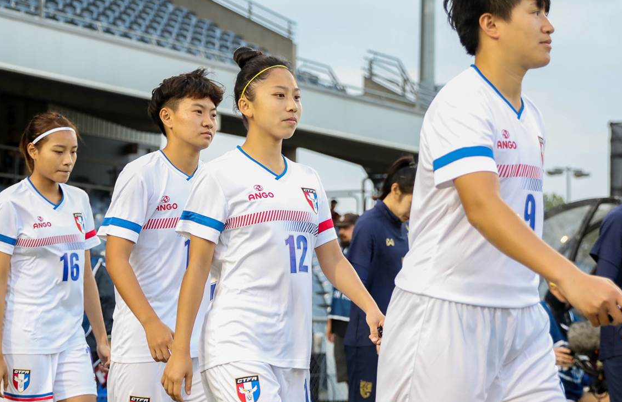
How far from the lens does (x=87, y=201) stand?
5.28 meters

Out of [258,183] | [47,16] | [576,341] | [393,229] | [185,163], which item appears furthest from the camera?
[47,16]

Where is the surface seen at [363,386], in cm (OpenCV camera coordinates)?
(31, 109, 598)

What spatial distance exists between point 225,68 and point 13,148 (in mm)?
4777

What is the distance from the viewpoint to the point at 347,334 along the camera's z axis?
6169 millimetres

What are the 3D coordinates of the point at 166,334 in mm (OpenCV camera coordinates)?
(-542, 503, 3814)

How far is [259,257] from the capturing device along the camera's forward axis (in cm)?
364

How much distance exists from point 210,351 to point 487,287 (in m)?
1.17

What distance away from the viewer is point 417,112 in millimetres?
24663

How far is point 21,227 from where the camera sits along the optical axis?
4794 millimetres

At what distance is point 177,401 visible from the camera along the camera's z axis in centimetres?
389

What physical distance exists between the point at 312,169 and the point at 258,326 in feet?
2.65

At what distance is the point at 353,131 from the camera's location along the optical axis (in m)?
23.5

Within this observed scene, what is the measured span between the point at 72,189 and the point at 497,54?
2.74 metres

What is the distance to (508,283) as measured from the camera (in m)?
2.84

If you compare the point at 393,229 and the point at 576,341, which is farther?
the point at 576,341

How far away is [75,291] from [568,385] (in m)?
4.86

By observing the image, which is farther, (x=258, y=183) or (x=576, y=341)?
(x=576, y=341)

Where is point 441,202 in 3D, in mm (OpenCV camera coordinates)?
(371, 3, 2900)

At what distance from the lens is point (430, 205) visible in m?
2.93

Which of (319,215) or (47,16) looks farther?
(47,16)

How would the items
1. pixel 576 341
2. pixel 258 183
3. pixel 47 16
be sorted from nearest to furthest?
pixel 258 183 < pixel 576 341 < pixel 47 16

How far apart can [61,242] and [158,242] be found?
0.74 metres
